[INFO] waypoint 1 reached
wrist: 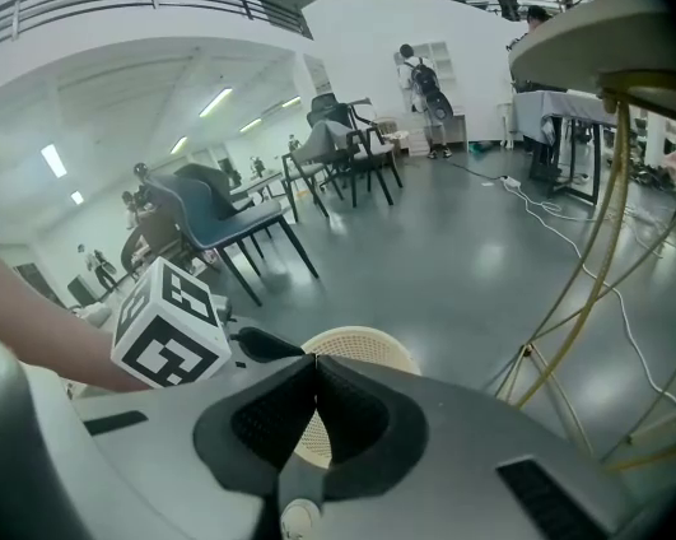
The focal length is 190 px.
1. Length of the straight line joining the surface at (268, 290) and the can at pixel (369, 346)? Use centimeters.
~80.6 centimetres.
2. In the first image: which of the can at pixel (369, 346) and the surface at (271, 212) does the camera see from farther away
The surface at (271, 212).
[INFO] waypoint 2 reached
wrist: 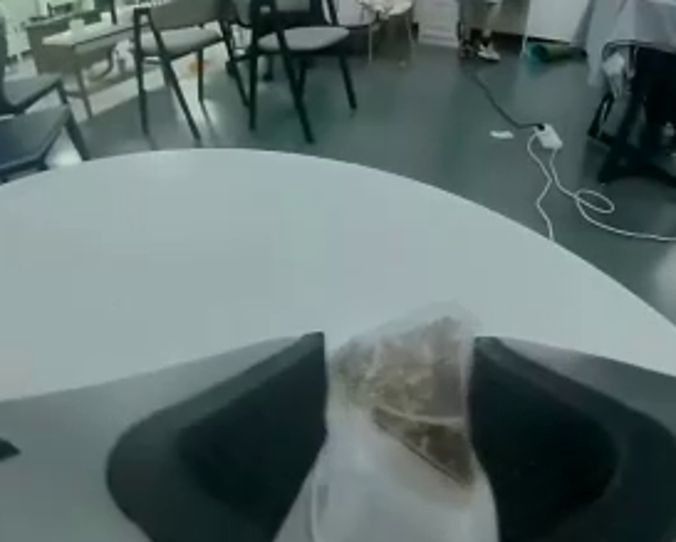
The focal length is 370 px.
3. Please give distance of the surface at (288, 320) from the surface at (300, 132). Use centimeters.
~171.7 centimetres.
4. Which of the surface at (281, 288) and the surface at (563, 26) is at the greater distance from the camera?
The surface at (563, 26).
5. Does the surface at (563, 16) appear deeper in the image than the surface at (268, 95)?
Yes.
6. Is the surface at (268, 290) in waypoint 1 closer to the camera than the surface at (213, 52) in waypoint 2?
Yes.
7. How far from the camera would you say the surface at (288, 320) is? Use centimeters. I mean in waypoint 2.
~17.1 centimetres.
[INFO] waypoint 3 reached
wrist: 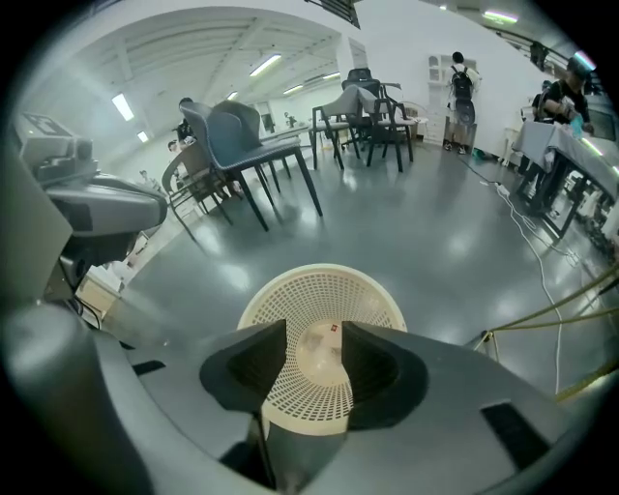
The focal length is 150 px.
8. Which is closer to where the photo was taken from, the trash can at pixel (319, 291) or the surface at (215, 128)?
The trash can at pixel (319, 291).
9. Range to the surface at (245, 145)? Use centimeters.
~85.2 centimetres.
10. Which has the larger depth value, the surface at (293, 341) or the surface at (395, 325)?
The surface at (293, 341).
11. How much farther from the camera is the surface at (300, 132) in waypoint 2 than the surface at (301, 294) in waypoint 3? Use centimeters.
140.8 centimetres.
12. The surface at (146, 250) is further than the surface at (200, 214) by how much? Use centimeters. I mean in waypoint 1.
~23.6 centimetres.
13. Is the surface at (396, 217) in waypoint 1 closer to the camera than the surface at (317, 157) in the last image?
Yes.
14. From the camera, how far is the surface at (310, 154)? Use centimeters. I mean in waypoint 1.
~141.6 centimetres.
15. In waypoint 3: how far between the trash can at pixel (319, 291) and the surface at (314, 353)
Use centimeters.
~20.5 centimetres.
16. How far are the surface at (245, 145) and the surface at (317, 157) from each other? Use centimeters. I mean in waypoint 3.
~141.5 centimetres.
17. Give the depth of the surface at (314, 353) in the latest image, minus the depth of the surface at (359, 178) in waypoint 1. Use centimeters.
-220.0 centimetres.
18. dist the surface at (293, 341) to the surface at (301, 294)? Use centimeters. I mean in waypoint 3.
~15.4 centimetres.
